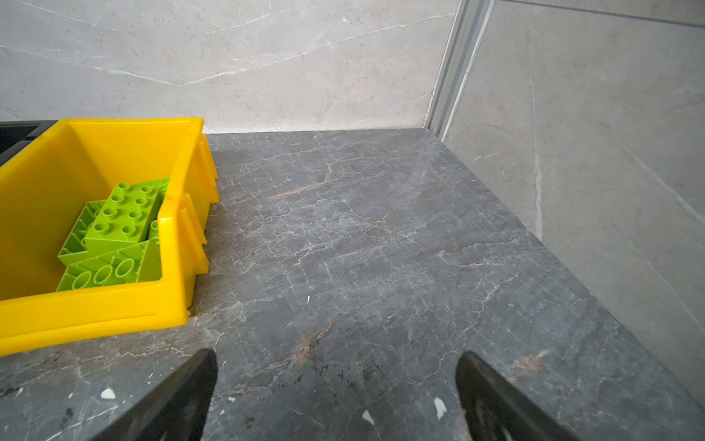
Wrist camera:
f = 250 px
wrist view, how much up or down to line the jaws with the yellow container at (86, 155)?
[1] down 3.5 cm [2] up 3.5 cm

[2] up 3.5 cm

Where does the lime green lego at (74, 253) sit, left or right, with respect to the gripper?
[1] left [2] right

[1] left

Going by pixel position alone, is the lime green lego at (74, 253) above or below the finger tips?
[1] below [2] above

[2] above

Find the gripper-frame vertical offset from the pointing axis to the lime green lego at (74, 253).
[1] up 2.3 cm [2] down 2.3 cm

[2] down 2.3 cm

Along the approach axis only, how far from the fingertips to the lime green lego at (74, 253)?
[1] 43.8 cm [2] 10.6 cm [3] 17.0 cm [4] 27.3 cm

[2] 10.6 cm

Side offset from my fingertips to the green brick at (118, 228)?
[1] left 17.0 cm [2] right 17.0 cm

[1] left 17.0 cm

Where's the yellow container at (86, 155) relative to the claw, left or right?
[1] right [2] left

[2] left

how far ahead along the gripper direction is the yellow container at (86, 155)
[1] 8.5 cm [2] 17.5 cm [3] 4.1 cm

[2] 17.5 cm

